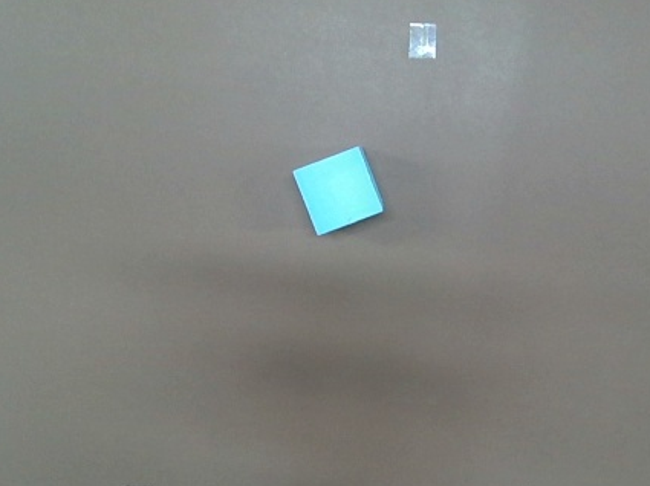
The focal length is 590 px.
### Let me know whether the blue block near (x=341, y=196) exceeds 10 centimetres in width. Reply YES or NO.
NO

